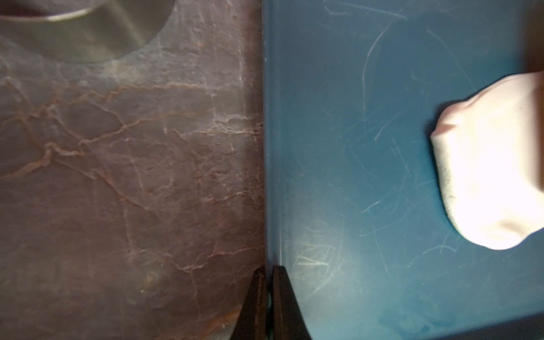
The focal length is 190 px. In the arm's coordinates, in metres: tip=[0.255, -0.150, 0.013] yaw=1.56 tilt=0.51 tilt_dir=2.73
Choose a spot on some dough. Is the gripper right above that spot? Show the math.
Dough: at (485, 164)
Where the gripper would land: (268, 272)
Gap right in the picture ≈ 0.121 m
Gap up in the picture ≈ 0.051 m
Picture right, in the arm's axes = (cos(yaw), sin(yaw)) = (cos(1.56), sin(1.56)) = (0.011, 1.000)
Picture up, in the arm's axes = (-sin(yaw), cos(yaw)) = (-1.000, 0.011)
Move = gap right × picture right + gap up × picture up = 0.121 × (0.011, 1.000) + 0.051 × (-1.000, 0.011) = (-0.050, 0.122) m
Target = tip + move = (0.255, -0.150) + (-0.050, 0.122) = (0.205, -0.028) m
Length of the move = √((-0.050)² + 0.122²) = 0.132 m
Lined up (within 0.02 m)? 0.132 ≥ 0.02, so no
